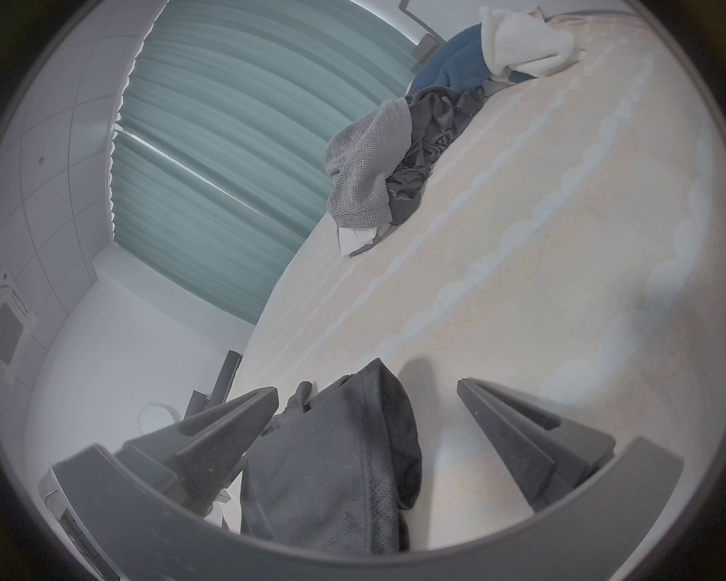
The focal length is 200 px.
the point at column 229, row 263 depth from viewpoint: 71.9 in
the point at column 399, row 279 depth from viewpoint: 6.9 in
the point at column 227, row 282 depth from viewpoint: 78.8 in
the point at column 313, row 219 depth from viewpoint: 61.2 in
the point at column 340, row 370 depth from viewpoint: 7.1 in
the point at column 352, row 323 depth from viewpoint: 8.1 in
